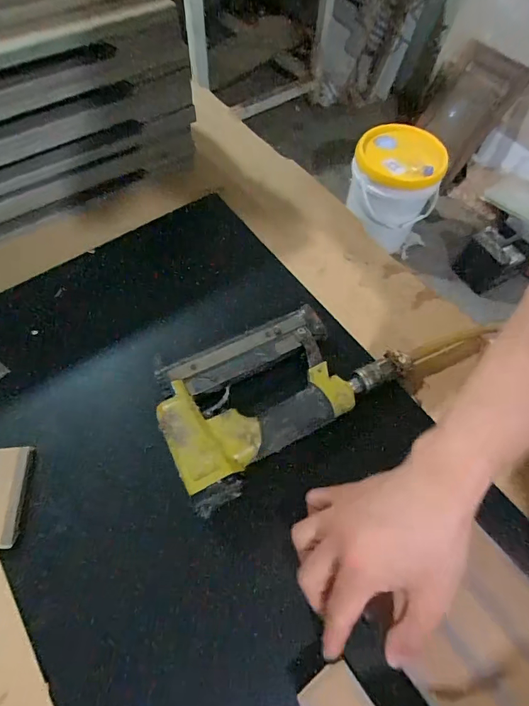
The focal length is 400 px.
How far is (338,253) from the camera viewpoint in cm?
48.7

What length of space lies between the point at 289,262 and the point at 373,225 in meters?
1.11

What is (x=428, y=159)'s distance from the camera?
1.30 metres

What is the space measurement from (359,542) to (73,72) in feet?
1.58

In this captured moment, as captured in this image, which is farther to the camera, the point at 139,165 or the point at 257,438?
the point at 139,165

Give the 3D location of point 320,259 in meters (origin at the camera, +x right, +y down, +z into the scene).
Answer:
(0.067, -0.113, 0.482)

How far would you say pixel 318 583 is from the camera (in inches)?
12.20

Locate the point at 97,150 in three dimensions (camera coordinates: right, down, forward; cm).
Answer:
(-19.3, -23.4, 44.8)

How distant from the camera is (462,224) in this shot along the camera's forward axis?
5.826ft

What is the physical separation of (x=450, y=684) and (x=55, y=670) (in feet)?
0.94

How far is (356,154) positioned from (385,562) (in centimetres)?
135.6

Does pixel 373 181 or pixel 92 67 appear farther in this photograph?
pixel 373 181

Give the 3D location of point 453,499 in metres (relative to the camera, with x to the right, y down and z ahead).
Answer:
(0.128, 0.099, 0.283)

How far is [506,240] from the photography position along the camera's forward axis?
148.4 cm

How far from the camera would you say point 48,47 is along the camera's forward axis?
1.119ft

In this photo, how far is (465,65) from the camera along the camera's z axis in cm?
159.3

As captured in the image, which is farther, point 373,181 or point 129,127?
point 373,181

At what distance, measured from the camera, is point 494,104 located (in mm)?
1563

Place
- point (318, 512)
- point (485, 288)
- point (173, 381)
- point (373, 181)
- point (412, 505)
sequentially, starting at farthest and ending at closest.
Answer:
point (485, 288) → point (373, 181) → point (173, 381) → point (318, 512) → point (412, 505)

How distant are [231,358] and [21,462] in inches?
8.30

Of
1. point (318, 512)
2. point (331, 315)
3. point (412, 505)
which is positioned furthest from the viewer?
point (331, 315)

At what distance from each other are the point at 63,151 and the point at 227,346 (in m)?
0.29

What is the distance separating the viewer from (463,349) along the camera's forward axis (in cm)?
43.6
